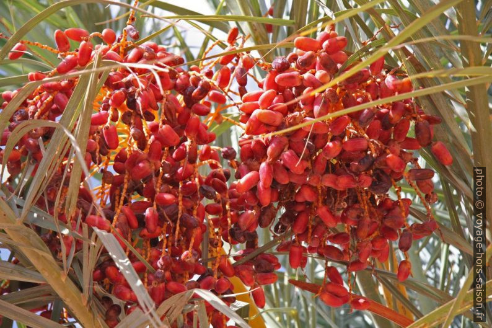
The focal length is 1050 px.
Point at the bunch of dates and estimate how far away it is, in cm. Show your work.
Location: (333, 162)
Edge pixels: (307, 38), (351, 298)
Span in pixels = √((351 - 307)² + (298 - 38)²) = 264 px
True span ≈ 38.0 cm
Distance from the camera = focal length × true span / span in pixels = 1050 × 38.0 / 264 = 151.1 cm
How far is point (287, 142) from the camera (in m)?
1.48
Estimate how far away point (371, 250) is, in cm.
153.3
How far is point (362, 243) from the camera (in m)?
1.52
